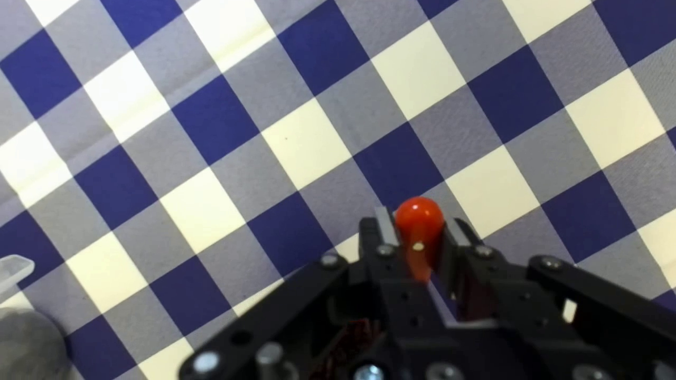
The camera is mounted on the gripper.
camera to the spoon at (420, 219) distance pls
(1) 156 millimeters
(2) 74 millimeters
=> 1
camera to point (115, 157) distance pls
(1) 72 millimeters
(2) 166 millimeters
(3) 109 millimeters
(4) 252 millimeters
=> 4
camera to point (191, 159) distance pls
(1) 35 millimeters
(2) 130 millimeters
(3) 248 millimeters
(4) 68 millimeters
=> 3
camera to point (146, 96) distance pls
(1) 473 millimeters
(2) 245 millimeters
(3) 127 millimeters
=> 2
camera to point (196, 268) distance pls
(1) 257 millimeters
(2) 179 millimeters
=> 1
camera to point (135, 17) distance pls
(1) 240 millimeters
(2) 346 millimeters
=> 1
Kindly provide the distance between the spoon at (420, 219) and point (176, 239).
(1) 104 millimeters
(2) 173 millimeters
=> 2
